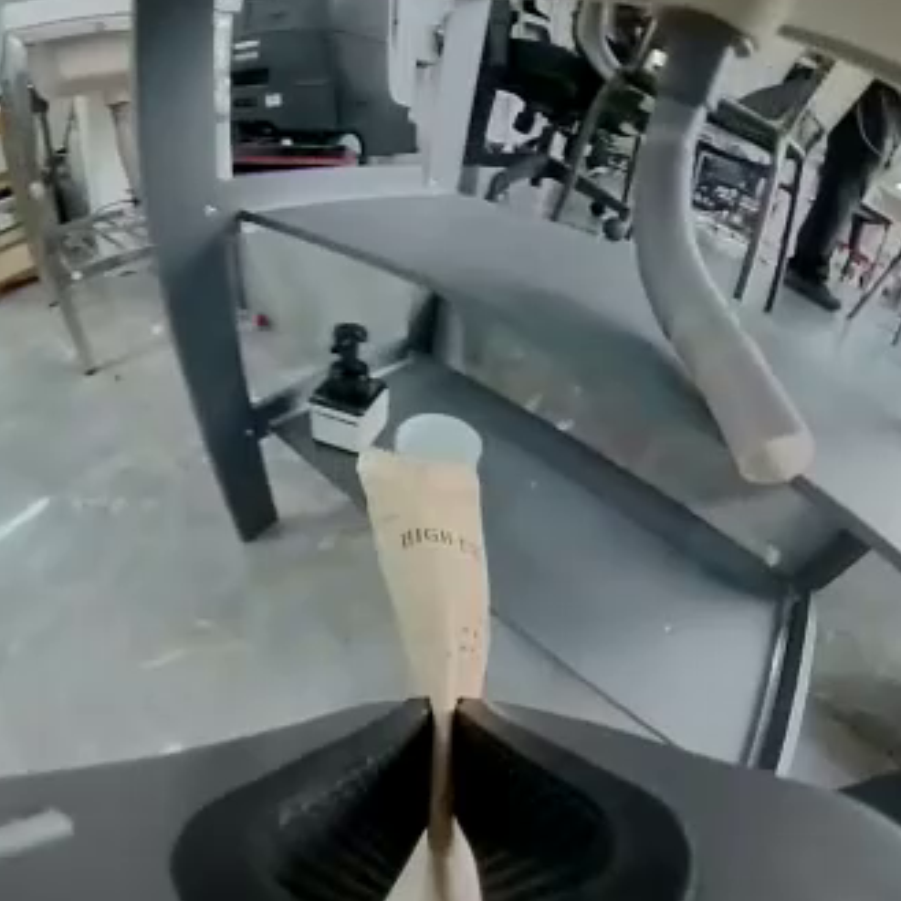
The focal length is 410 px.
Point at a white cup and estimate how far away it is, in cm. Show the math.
Position in the image: (425, 436)
Endpoints: (398, 431), (480, 444)
Span in the image = √((480 - 398)² + (444 - 431)²) = 83 px
Physical span ≈ 7.7 cm
Distance = focal length × physical span / span in the image = 410 × 7.7 / 83 = 38.0 cm
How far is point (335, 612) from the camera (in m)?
0.524
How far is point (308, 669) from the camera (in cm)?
47.0
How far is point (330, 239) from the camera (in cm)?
26.4
